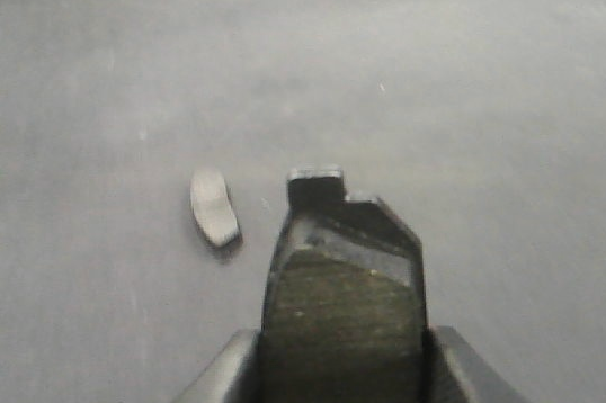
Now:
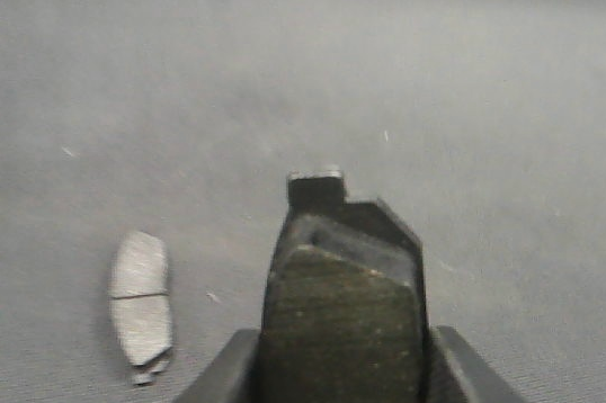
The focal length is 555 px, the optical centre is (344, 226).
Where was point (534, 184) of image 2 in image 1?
[513, 97]
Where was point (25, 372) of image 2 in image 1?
[137, 263]
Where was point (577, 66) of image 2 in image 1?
[538, 16]
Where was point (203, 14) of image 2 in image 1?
[223, 39]
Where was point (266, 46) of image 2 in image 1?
[276, 49]
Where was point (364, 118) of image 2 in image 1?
[362, 79]
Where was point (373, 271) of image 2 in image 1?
moved
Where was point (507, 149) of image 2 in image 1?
[486, 78]
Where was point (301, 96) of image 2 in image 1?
[309, 74]
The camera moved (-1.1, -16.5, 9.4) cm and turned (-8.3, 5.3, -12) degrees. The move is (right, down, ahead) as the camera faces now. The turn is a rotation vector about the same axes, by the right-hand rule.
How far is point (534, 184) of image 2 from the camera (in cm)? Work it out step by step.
Same point in image 1: (513, 97)
Lens distortion: small
Corrected for the turn = (513, 97) rotated by (8.3, -5.3, 12) degrees = (496, 48)
Parallax in y = 48 - 184 = -136 px
Pixels from centre = 48 - 226 = -178 px
Depth = (focal length * move down - pixels from centre * move ahead) / parallax = (555 * (-16.5) - (-178) * 9.4) / (-136) = (-9157.5 - (-1673.2)) / (-136) = -7484.3 / (-136) = 55.0 cm
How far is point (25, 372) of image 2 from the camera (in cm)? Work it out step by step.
Same point in image 1: (137, 263)
Lens distortion: small
Corrected for the turn = (137, 263) rotated by (8.3, -5.3, 12) degrees = (80, 131)
Parallax in y = 131 - 372 = -241 px
Pixels from centre = 131 - 226 = -95 px
Depth = (focal length * move down - pixels from centre * move ahead) / parallax = (555 * (-16.5) - (-95) * 9.4) / (-241) = (-9157.5 - (-893)) / (-241) = -8264.5 / (-241) = 34.3 cm
